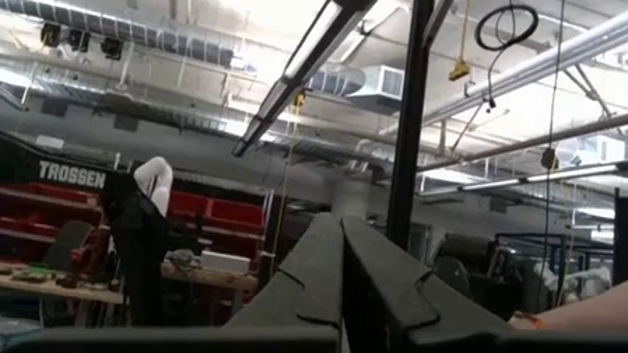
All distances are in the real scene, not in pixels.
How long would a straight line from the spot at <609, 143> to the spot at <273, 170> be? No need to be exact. Roughly 3.4 m.
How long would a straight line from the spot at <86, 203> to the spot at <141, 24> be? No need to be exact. Roughly 1.5 m.
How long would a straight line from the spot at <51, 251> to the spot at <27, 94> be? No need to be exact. Roughly 2.3 m.
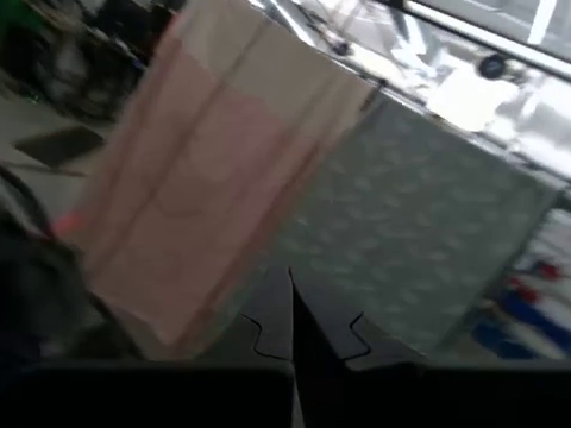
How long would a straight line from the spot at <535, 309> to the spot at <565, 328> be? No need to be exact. Roughly 0.4 m.
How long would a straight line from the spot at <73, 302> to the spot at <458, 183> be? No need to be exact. Roughly 1.6 m.
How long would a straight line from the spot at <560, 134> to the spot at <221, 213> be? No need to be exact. Roughly 4.2 m.
